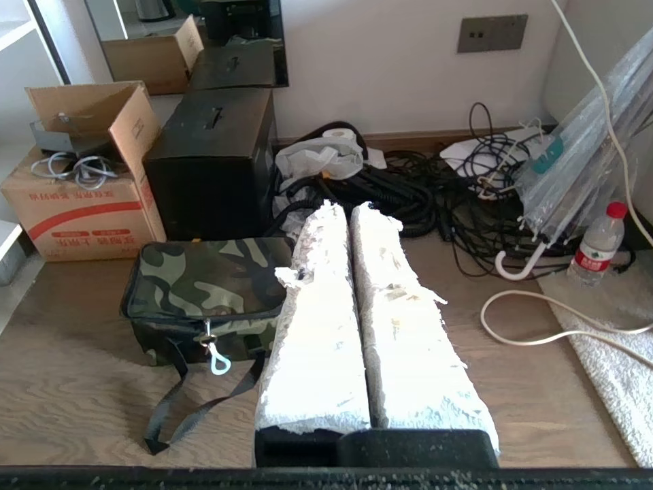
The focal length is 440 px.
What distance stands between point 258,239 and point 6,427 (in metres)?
0.57

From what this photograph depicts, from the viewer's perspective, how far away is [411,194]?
117.5 centimetres

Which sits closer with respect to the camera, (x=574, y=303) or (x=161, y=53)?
(x=574, y=303)

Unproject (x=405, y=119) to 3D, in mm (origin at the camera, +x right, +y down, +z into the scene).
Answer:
(238, -385, 1364)

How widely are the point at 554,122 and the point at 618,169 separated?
586mm

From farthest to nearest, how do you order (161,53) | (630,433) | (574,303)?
1. (161,53)
2. (574,303)
3. (630,433)

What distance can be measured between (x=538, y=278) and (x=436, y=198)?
0.33 meters

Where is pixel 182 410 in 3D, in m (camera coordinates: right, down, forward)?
(-0.264, 0.302, 0.791)

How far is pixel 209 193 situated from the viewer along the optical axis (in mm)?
1024

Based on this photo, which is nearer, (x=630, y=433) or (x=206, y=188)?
(x=630, y=433)

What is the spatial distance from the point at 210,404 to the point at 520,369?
1.883ft

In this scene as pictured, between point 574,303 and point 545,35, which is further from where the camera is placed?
point 545,35

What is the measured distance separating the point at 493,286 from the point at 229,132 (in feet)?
2.31

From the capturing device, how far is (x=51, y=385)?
0.83 m

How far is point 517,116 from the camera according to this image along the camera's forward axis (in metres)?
1.37

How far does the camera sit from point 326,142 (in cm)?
125.1

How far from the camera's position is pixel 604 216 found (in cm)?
87.5

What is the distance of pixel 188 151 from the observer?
38.63 inches

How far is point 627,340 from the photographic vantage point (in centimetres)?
87.1

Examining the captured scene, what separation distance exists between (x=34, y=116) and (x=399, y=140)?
1.11m

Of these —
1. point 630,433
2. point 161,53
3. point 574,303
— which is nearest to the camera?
point 630,433

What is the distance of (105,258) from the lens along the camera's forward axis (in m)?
1.09

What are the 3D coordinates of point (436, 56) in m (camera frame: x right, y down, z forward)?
(0.303, -0.524, 1.238)
